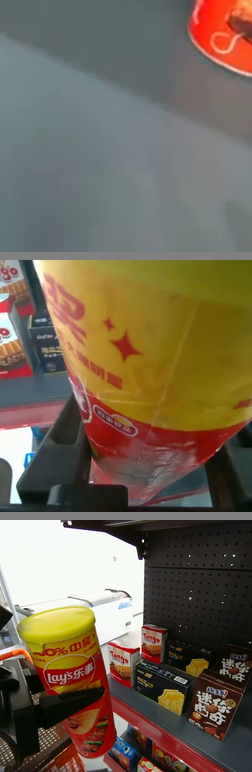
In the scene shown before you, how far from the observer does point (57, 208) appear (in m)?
0.215

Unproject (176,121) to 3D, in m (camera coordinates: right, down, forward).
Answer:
(0.021, -0.002, 0.258)

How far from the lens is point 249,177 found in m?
0.241

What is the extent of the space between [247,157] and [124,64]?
73 millimetres

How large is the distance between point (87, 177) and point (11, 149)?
0.112 ft

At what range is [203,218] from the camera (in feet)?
0.735

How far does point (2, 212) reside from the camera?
0.210 metres

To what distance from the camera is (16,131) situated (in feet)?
0.784

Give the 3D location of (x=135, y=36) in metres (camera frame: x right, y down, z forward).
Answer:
(0.004, -0.047, 0.299)

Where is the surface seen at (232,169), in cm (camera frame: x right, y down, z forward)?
(4.1, 1.7, 24.3)

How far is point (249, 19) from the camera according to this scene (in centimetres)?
26.6

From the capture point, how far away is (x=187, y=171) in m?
0.239

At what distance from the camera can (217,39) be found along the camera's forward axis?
0.281m

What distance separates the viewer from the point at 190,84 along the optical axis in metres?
0.277
